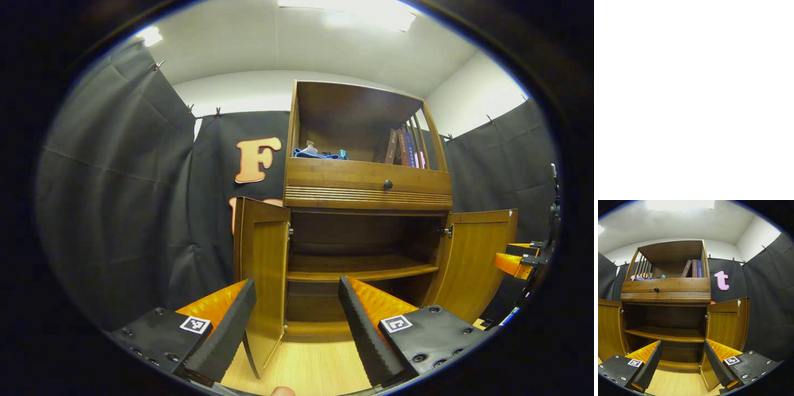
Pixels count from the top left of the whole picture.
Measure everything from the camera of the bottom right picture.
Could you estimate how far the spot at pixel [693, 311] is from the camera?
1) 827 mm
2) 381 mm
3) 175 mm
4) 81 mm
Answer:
1
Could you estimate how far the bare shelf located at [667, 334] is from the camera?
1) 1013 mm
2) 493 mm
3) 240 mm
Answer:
2
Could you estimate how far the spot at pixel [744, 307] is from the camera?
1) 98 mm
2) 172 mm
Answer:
2
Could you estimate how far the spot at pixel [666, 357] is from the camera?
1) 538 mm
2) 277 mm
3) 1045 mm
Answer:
1
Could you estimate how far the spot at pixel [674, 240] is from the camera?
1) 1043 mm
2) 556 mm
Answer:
2
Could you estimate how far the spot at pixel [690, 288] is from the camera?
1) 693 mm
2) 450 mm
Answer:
2
